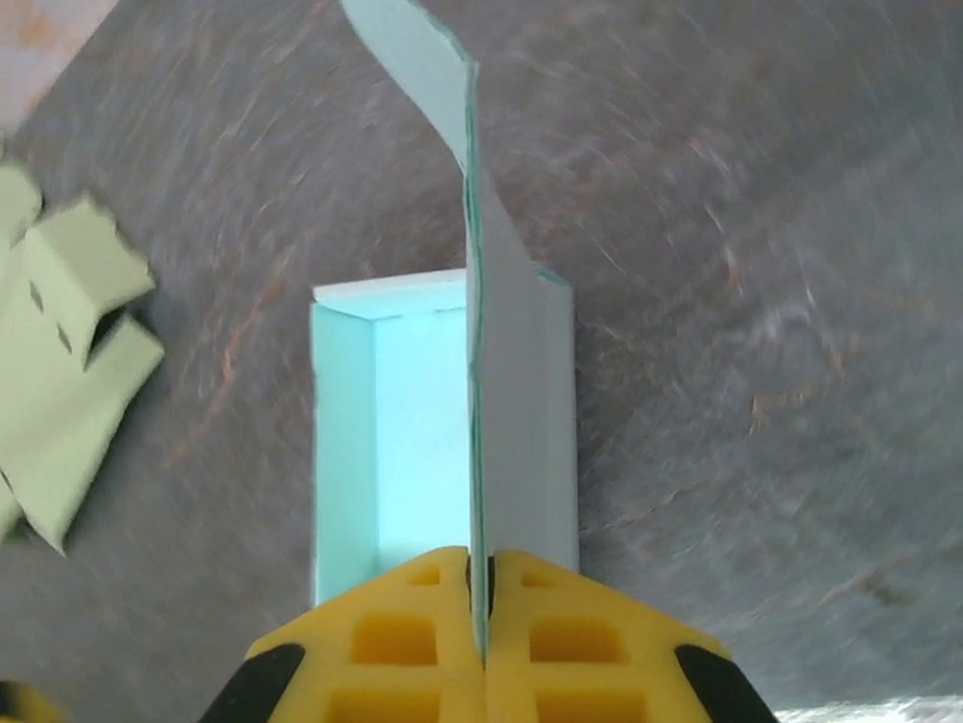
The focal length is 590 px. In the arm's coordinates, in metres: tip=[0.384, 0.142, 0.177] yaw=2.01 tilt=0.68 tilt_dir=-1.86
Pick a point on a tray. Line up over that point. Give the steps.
Tray: pixel (388, 436)
Where the gripper would land: (699, 438)
Gap right in the picture ≈ -0.135 m
Gap up in the picture ≈ -0.006 m
Picture right, in the arm's axes = (cos(yaw), sin(yaw)) = (cos(2.01), sin(2.01)) = (-0.425, 0.905)
Picture up, in the arm's axes = (-sin(yaw), cos(yaw)) = (-0.905, -0.425)
Move = gap right × picture right + gap up × picture up = -0.135 × (-0.425, 0.905) + (-0.006) × (-0.905, -0.425) = (0.063, -0.120) m
Target = tip + move = (0.384, 0.142) + (0.063, -0.120) = (0.447, 0.022) m
Length of the move = √(0.063² + (-0.120)²) = 0.136 m
Lined up to begin with (within 0.02 m)? 0.136 ≥ 0.02, so no
